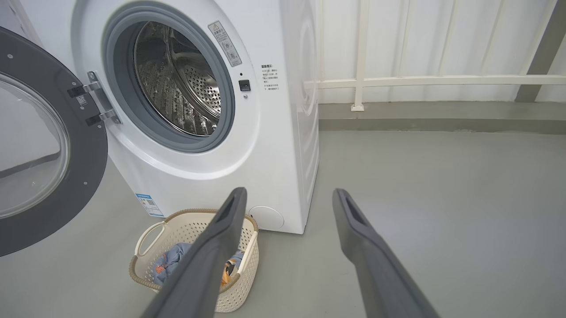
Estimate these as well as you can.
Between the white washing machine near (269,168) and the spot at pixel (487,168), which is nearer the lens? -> white washing machine near (269,168)
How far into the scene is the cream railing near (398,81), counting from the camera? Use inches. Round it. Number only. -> 43
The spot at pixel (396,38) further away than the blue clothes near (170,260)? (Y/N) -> Y
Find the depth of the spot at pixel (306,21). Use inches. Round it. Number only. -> 21
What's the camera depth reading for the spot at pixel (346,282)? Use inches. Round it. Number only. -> 21
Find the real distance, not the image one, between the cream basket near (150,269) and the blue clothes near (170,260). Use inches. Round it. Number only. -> 2
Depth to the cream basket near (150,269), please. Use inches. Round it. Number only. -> 21
